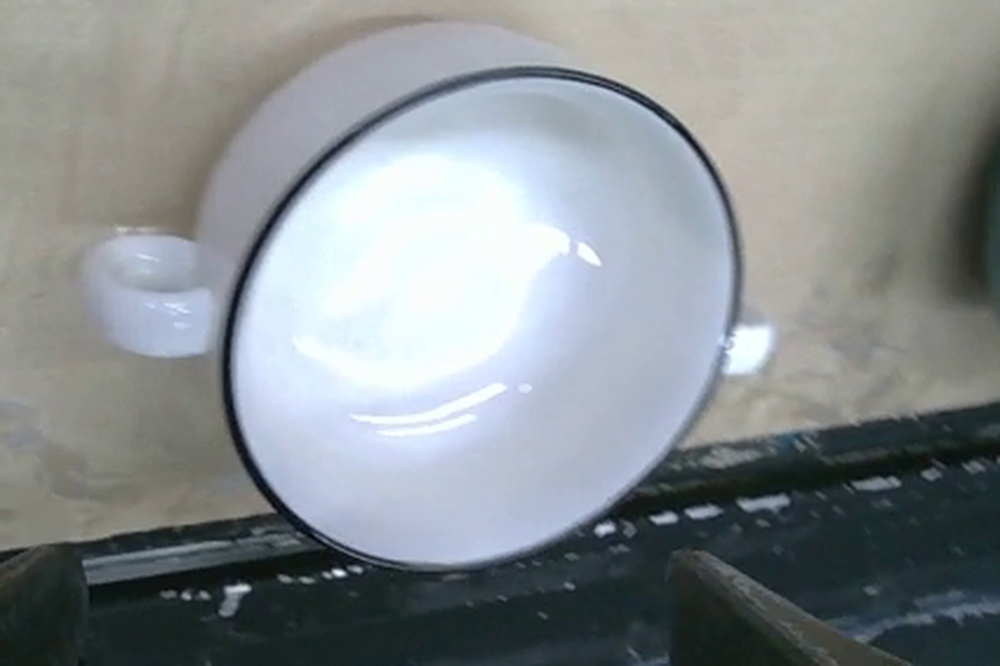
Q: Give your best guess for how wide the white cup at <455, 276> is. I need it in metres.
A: 0.101 m
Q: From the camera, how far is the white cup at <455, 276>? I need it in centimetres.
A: 24.6 cm
